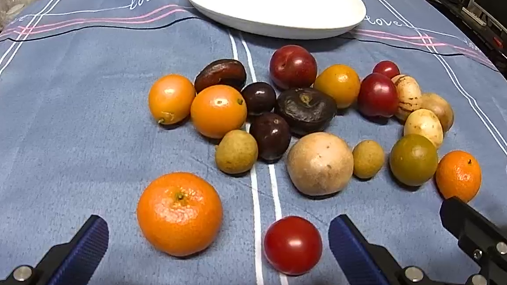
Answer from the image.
Query: Suppose the mandarin near x=179, y=213 is centered in the frame; which way should the camera turn to center the red cherry tomato near x=292, y=245 instead, left or right?
Result: right
Query: If the mandarin near x=179, y=213 and the red cherry tomato near x=292, y=245 swapped places, which way would the mandarin near x=179, y=213 have to move across the image, right or left?
Result: right
